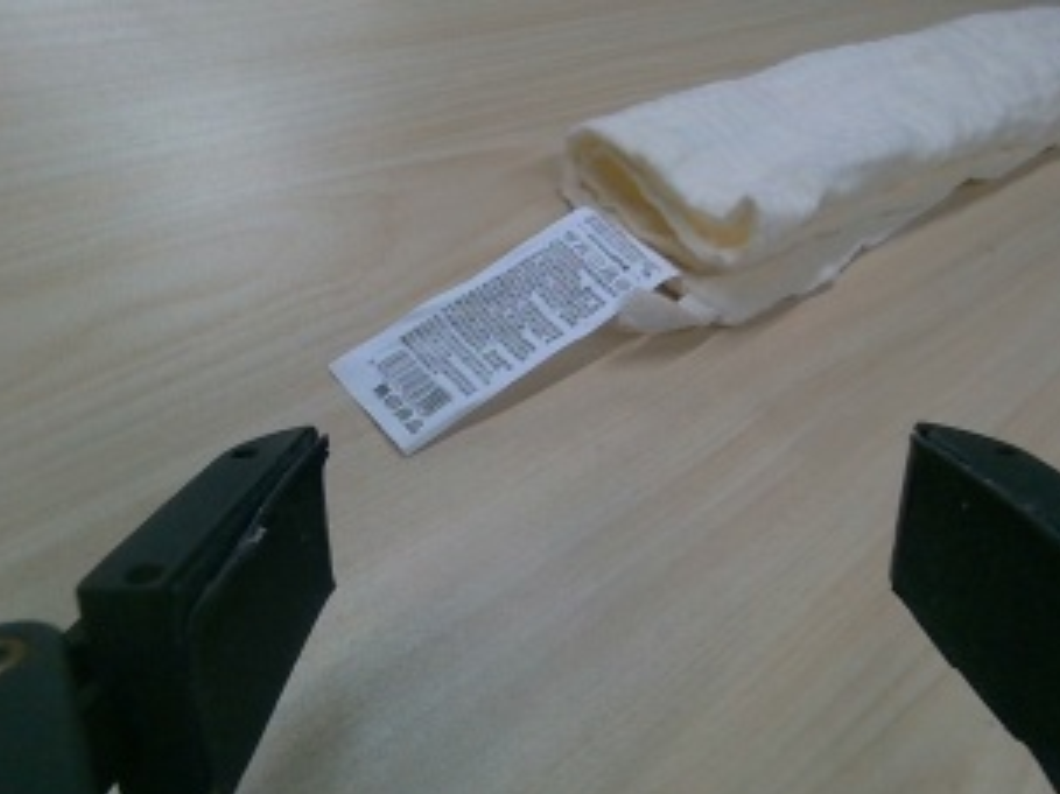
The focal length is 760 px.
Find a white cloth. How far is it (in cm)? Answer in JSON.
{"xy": [778, 166], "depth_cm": 20.6}
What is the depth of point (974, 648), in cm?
8.1
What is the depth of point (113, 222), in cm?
18.2
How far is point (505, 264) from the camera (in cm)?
19.8
